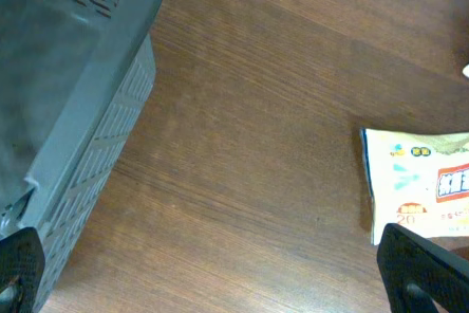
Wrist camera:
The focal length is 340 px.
Q1. The yellow snack packet doesn't move. Which way, right or left, does the grey perforated basket seen at 16,11 need to travel in the image to reach it?
A1. right

Q2. Which direction on screen, down or up, brings the grey perforated basket seen at 16,11 to the yellow snack packet?
A2. down

